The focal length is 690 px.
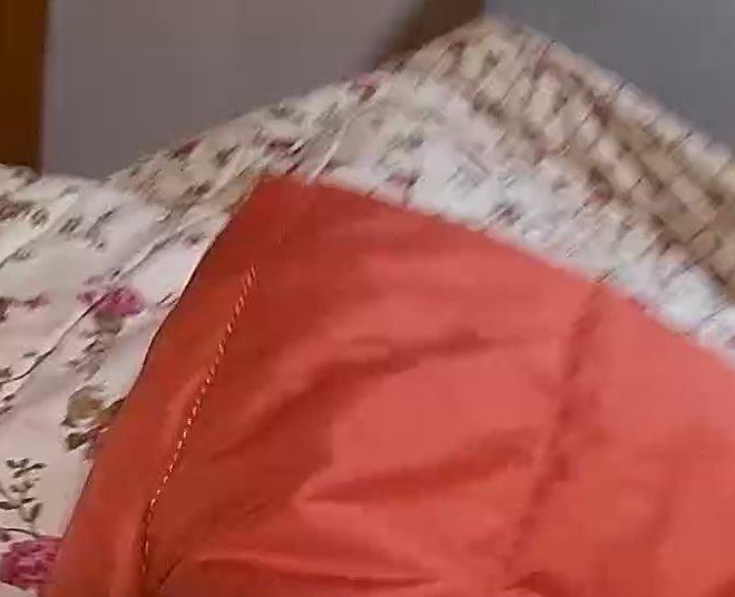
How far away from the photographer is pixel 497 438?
12.4cm

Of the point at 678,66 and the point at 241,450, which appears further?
the point at 678,66

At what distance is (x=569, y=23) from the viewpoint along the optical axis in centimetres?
80.7

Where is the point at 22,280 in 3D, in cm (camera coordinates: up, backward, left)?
(1.3, -25.9, 14.2)

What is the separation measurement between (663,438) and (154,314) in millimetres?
184

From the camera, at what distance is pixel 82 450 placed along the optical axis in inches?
7.42

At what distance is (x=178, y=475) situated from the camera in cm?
12.1

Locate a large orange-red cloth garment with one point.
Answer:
(537,545)

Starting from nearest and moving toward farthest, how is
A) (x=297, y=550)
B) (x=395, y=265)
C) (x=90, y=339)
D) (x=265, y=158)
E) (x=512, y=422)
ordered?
1. (x=297, y=550)
2. (x=512, y=422)
3. (x=395, y=265)
4. (x=90, y=339)
5. (x=265, y=158)

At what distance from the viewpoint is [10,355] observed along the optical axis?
0.720 feet

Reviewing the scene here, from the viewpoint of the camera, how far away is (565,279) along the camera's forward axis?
163 mm

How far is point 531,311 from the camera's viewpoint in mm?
150

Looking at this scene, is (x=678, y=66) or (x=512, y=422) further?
(x=678, y=66)

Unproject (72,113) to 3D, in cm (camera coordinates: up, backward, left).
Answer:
(45.0, -144.4, 67.1)

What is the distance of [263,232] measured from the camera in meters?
0.170

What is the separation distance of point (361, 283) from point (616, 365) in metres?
0.058

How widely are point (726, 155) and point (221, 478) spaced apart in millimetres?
835
